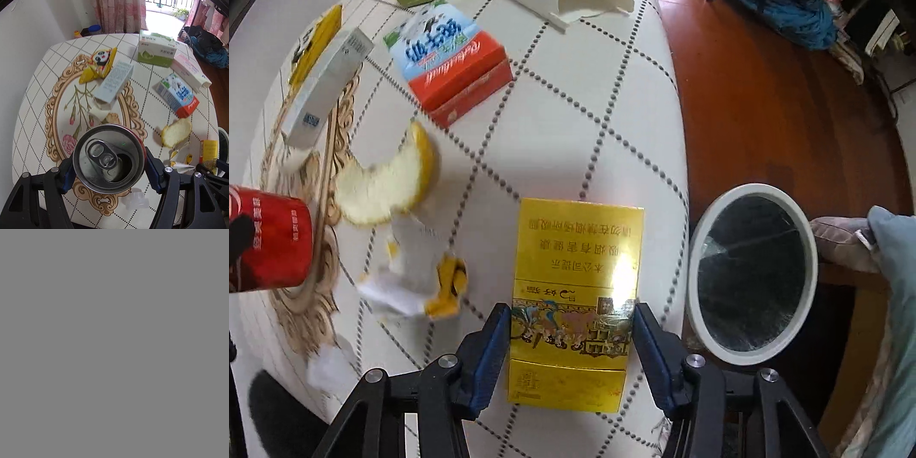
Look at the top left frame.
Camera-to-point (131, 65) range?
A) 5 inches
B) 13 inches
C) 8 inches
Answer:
C) 8 inches
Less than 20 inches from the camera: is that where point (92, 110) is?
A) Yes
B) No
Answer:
A) Yes
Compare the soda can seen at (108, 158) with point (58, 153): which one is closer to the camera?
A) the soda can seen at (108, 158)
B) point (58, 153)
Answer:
A) the soda can seen at (108, 158)
